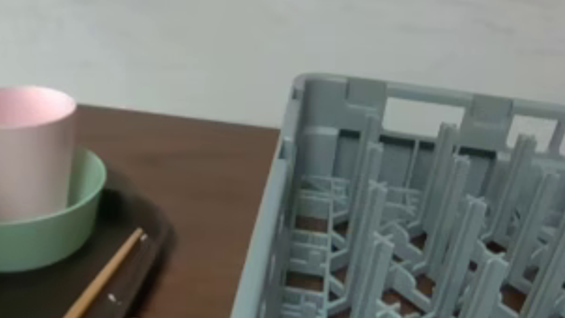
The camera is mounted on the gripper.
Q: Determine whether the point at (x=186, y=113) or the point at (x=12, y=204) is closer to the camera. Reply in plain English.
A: I'd say the point at (x=12, y=204).
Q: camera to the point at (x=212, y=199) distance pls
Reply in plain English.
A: I'd estimate 47.5 cm.
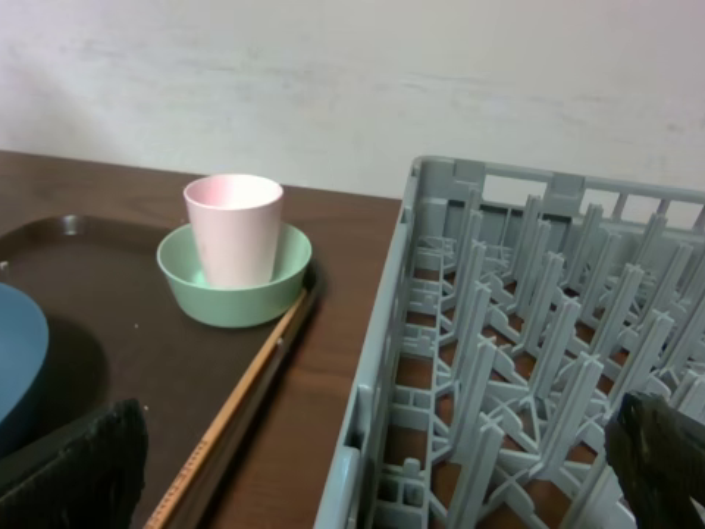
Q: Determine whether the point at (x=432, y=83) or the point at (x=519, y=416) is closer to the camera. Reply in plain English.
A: I'd say the point at (x=519, y=416).
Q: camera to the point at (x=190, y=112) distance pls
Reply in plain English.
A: I'd estimate 60.0 cm.
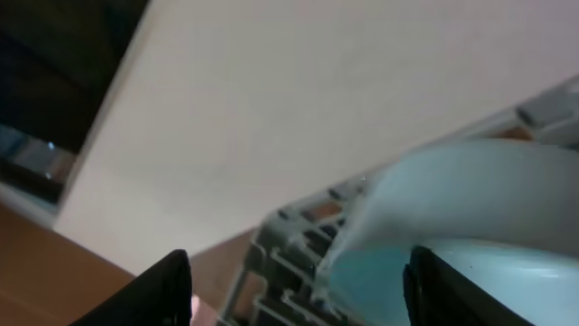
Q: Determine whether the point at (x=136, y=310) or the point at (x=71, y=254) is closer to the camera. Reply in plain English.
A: I'd say the point at (x=136, y=310).
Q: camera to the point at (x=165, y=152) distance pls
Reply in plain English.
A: I'd estimate 65.6 cm.
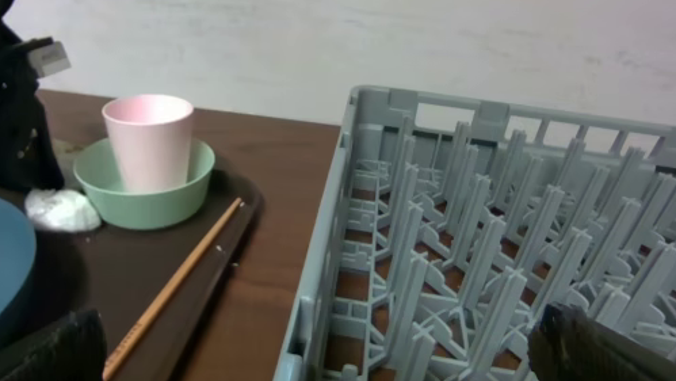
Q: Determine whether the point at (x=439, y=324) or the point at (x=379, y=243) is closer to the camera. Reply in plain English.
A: I'd say the point at (x=439, y=324).
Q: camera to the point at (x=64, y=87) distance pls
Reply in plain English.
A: I'd estimate 61.4 cm.
